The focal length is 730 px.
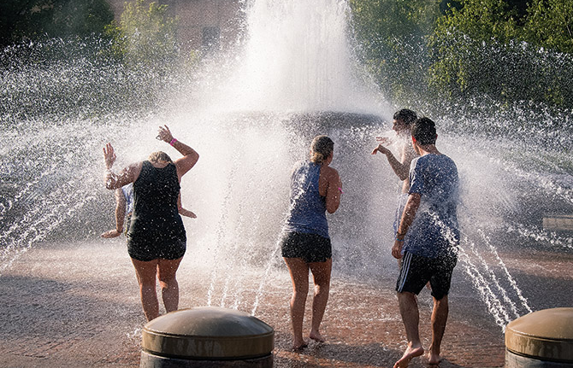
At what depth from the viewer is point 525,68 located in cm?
2300

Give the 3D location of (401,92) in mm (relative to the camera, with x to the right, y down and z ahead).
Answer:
(4324, -3440, 27573)

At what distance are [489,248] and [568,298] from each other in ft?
15.6

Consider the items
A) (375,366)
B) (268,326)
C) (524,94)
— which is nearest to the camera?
(268,326)

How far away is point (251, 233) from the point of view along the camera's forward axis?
10.6 meters

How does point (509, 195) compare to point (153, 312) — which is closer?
point (153, 312)

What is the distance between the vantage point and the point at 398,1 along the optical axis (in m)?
31.8

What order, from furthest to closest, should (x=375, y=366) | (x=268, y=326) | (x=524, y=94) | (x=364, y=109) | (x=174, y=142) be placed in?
(x=524, y=94), (x=364, y=109), (x=174, y=142), (x=375, y=366), (x=268, y=326)

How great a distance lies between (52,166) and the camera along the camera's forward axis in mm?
20647

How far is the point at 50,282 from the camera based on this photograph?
8641 mm

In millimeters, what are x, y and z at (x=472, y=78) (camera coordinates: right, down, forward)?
(5946, -3390, 23450)

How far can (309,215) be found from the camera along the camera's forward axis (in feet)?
19.8

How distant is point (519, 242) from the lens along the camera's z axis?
14.4 m

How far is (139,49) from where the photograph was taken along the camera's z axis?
34.9m

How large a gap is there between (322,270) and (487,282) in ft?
13.0

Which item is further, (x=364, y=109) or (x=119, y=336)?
(x=364, y=109)

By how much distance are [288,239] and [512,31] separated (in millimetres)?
20290

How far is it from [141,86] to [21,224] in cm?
1380

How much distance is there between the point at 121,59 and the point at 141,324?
27161mm

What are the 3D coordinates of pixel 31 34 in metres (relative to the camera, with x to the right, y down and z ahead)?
(-9.44, -5.53, 27.10)

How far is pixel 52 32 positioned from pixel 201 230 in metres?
19.2

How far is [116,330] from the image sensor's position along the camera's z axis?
6346mm

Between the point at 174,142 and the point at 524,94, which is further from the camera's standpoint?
the point at 524,94
